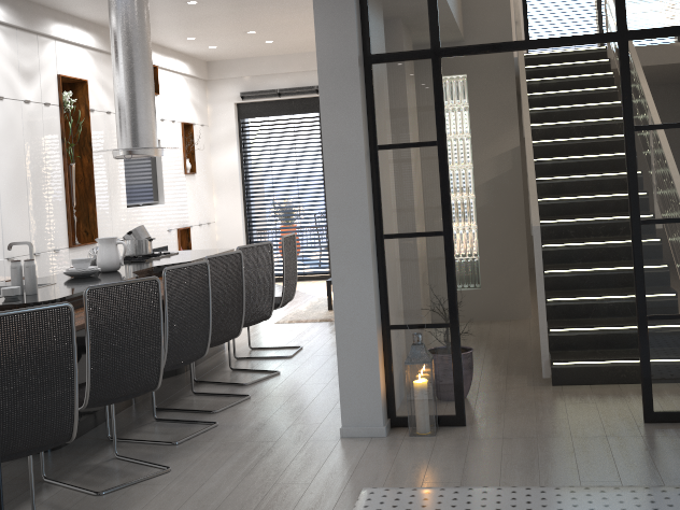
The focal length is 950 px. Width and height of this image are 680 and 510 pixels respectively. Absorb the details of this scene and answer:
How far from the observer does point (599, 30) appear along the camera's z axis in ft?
17.0

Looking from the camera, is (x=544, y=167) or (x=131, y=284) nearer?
(x=131, y=284)

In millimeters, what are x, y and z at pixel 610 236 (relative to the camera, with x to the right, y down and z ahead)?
(2159, -153, 7640)

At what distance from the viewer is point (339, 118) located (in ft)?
17.4

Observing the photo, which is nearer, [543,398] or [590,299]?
[543,398]

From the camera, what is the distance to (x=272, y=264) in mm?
7341

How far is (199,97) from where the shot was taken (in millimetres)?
13769

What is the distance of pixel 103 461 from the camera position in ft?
17.5

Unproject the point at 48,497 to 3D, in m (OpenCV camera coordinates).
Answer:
(-1.42, 1.18, 4.74)

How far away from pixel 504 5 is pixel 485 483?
8.47 ft

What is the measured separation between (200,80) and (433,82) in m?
9.00

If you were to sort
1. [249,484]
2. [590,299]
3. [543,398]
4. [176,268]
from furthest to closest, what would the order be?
[590,299] > [543,398] > [176,268] > [249,484]

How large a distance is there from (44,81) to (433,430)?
581cm

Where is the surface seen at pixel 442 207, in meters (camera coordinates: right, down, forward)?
(0.59, -0.27, 5.43)

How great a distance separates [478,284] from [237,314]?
3.51m

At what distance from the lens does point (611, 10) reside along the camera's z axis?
518 cm

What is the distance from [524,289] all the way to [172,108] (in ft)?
19.0

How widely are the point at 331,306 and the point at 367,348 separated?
5.24m

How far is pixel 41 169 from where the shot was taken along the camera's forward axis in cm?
912

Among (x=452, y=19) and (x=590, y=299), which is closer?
(x=452, y=19)

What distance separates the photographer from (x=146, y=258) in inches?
322

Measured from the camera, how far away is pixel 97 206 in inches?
406

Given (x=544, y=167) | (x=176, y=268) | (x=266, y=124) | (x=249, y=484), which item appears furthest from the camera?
(x=266, y=124)
